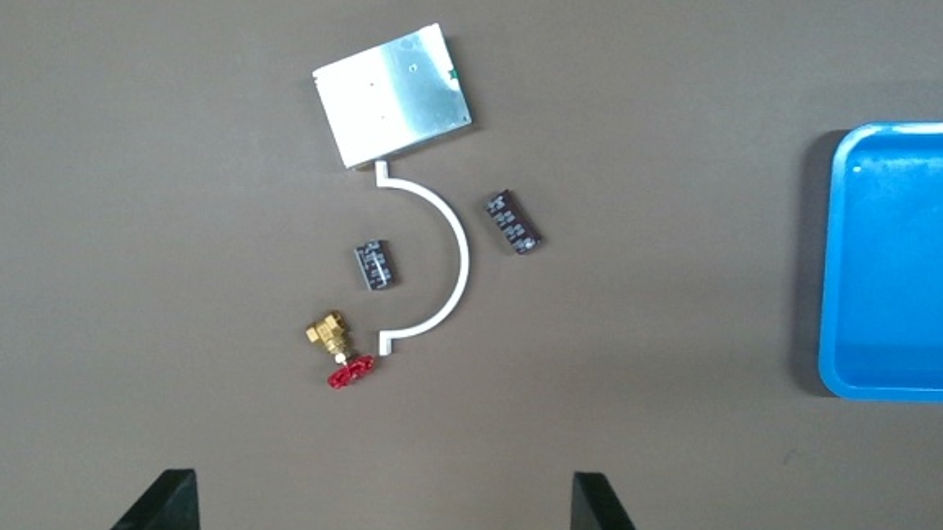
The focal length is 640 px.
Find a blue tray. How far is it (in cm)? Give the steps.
Location: (883, 280)
Endpoints: (880, 125), (880, 399)
Size in the image = 399 − 125 = 274 px
Real size ≈ 26.0 cm
Depth = focal length × real size / size in the image = 640 × 26.0 / 274 = 60.7 cm
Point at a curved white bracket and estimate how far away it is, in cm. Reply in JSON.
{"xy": [383, 182], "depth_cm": 63.1}
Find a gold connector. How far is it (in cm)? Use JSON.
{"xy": [329, 332], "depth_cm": 65.4}
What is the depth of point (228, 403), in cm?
69.4
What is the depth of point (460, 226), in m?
0.651
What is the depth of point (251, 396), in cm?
69.1
